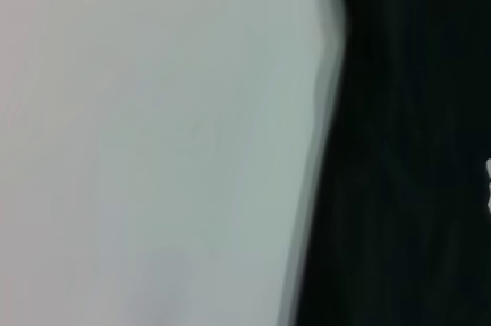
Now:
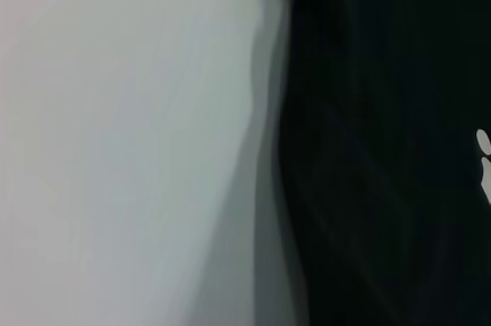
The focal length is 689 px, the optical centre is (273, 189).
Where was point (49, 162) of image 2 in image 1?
[172, 147]
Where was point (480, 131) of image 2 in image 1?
[490, 161]
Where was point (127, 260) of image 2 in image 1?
[218, 228]
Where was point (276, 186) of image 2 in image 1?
[325, 186]
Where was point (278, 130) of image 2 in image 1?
[329, 142]
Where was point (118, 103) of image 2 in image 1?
[219, 108]
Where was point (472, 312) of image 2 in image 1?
[471, 313]
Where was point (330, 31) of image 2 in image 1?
[376, 65]
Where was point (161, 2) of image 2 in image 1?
[252, 33]
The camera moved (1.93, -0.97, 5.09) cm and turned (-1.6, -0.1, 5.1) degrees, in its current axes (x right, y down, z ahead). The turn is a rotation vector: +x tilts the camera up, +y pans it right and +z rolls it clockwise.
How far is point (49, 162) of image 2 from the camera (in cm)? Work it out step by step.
Same point in image 1: (172, 147)
Lens distortion: small
Without the rotation = (172, 147) rotated by (1.6, 0.1, -5.1) degrees = (169, 137)
Shift in x = 169 − 49 = 120 px
Pixels from centre = 169 − 273 = -104 px
Depth = (focal length × move right − pixels from centre × move ahead) / shift = (689 × 1.93 − (-104) × 5.09) / 120 = (1329.77 − (-529.36)) / 120 = 1859.13 / 120 = 15.5 cm
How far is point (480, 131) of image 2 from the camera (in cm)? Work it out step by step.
Same point in image 1: (490, 161)
Lens distortion: small
Without the rotation = (490, 161) rotated by (1.6, 0.1, -5.1) degrees = (488, 122)
Shift in y = 122 − 131 = -9 px, too small to triangulate
Depth ≈ 33.8 cm
